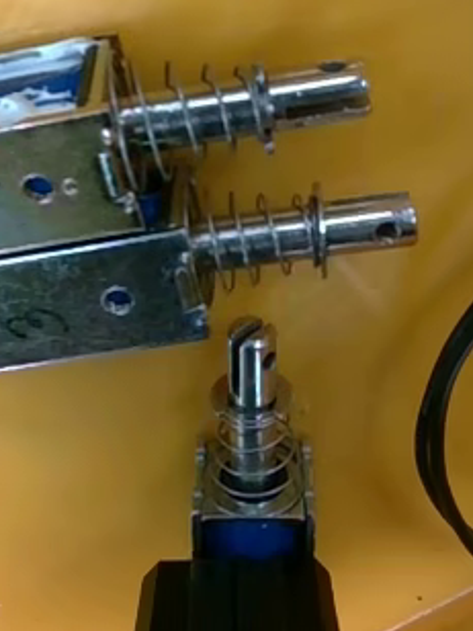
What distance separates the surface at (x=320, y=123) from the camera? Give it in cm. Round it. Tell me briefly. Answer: The estimated depth of the surface at (x=320, y=123) from the camera is 7cm.
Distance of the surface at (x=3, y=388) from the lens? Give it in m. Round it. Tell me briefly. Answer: Relative to the camera, the surface at (x=3, y=388) sits at a depth of 0.10m.
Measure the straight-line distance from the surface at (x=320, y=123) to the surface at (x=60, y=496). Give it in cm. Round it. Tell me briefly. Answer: Straight-line distance, the surface at (x=320, y=123) to the surface at (x=60, y=496): 7cm.
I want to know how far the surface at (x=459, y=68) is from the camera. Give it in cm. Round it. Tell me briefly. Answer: Seen from the camera, the surface at (x=459, y=68) lies at a depth of 8cm.
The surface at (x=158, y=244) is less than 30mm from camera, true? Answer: no
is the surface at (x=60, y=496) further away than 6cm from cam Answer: yes
